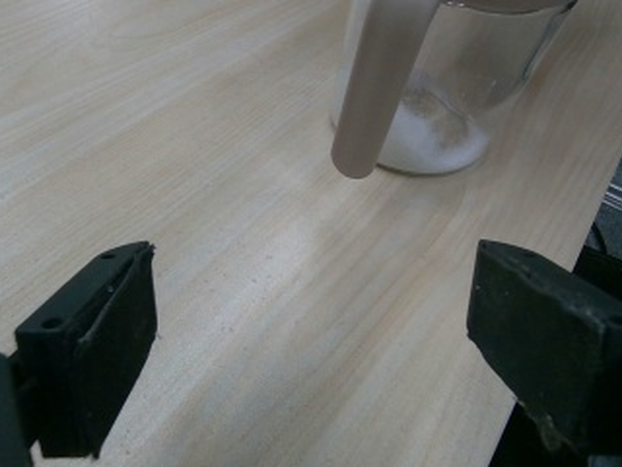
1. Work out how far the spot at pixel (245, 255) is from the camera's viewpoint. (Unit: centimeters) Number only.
15.9
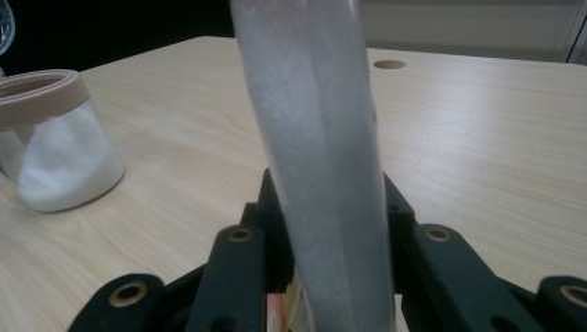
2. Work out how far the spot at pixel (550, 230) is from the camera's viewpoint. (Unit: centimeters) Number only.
18.5
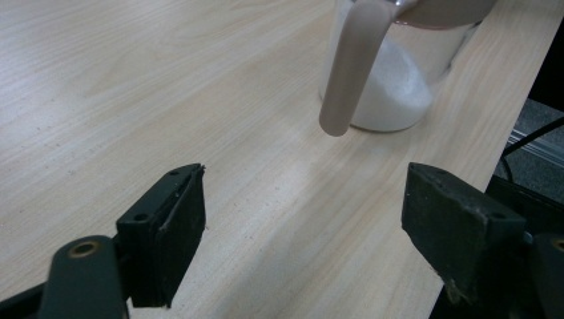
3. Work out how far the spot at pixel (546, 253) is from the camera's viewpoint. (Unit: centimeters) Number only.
5.9
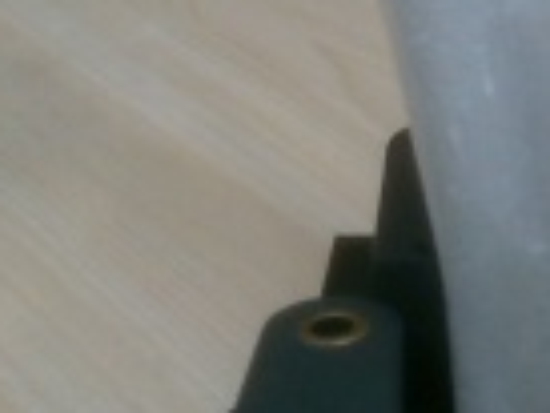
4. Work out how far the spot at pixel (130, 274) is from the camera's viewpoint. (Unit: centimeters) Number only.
22.7
